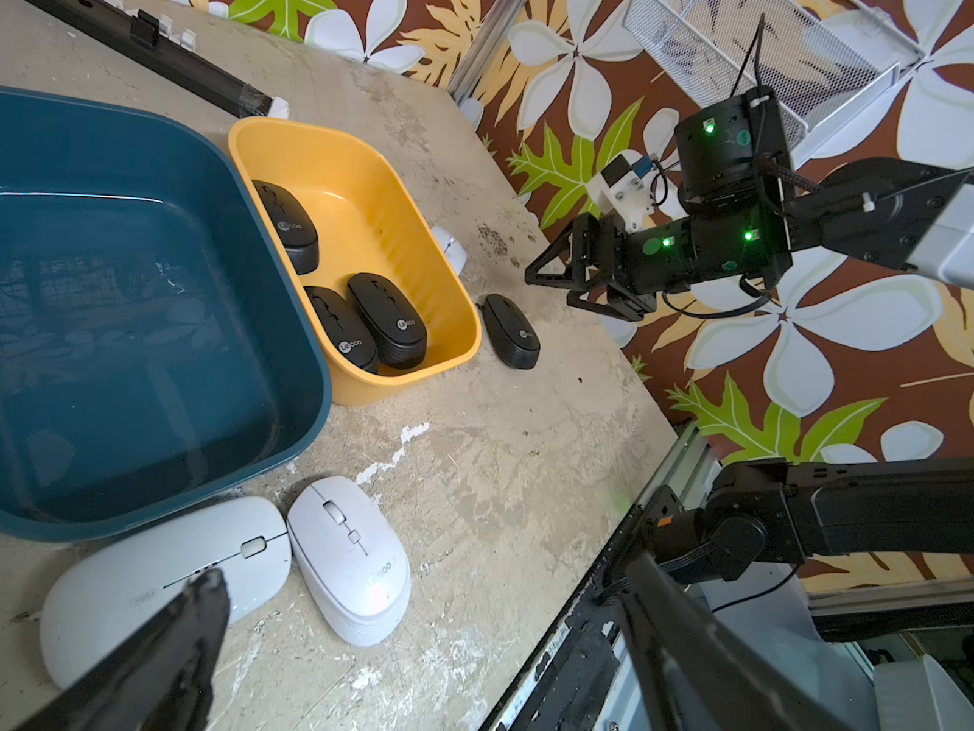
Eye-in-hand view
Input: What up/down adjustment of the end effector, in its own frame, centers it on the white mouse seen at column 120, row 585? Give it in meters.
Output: Down by 0.081 m
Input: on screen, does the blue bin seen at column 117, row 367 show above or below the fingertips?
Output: Above
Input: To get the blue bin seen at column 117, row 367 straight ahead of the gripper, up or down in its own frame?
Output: Down
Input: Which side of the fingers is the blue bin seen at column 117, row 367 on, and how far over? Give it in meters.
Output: Left by 0.195 m
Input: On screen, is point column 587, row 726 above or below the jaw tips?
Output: Below
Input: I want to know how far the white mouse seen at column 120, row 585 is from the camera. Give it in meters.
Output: 0.185 m
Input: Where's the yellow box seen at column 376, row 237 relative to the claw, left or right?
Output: Left
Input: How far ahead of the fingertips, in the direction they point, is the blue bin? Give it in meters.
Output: 0.159 m
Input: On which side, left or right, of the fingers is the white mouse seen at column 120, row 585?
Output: Left
